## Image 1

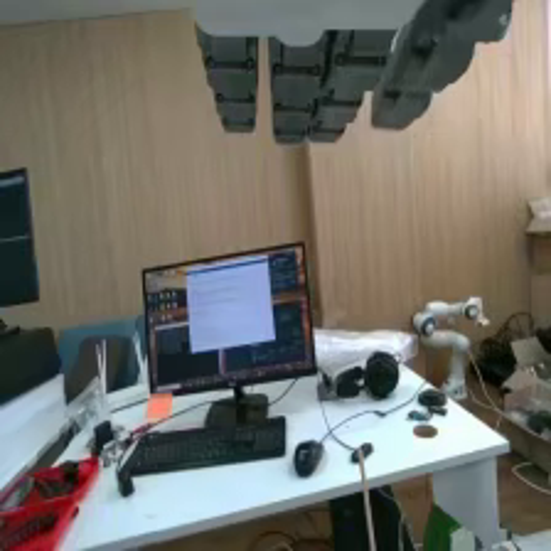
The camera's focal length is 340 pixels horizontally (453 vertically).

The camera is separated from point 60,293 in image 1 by 2611 mm.
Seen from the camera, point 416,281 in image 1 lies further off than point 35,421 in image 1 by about 1619 mm.
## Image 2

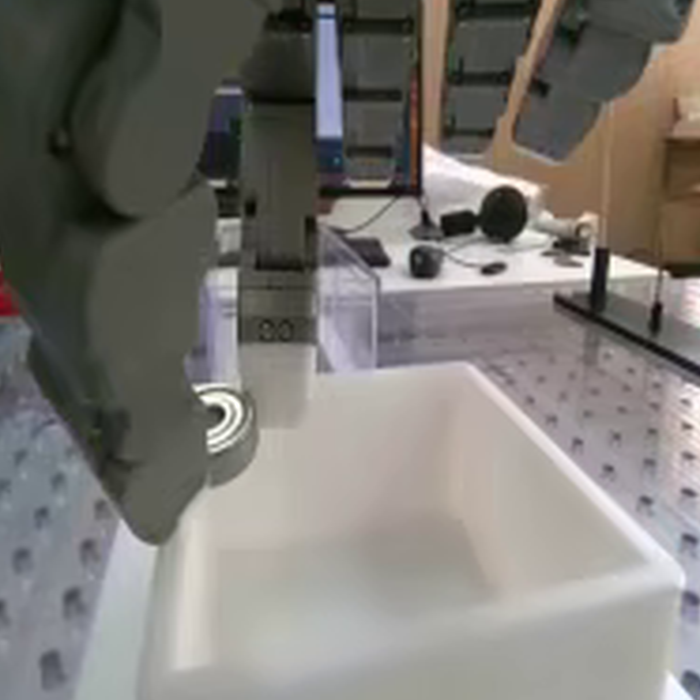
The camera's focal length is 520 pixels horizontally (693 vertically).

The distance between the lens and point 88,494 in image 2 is 244 mm.
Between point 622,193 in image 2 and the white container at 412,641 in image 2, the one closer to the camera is the white container at 412,641 in image 2.
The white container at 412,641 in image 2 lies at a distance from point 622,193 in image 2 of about 3536 mm.
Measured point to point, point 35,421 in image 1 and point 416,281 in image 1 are 2547 mm apart.
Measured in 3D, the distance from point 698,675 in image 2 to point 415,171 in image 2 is 1054 mm.
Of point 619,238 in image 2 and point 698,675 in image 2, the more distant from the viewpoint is point 619,238 in image 2.
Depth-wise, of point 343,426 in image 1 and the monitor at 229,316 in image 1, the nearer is point 343,426 in image 1.
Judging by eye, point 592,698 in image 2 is 111 mm from the camera.
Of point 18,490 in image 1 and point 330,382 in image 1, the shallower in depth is point 18,490 in image 1.
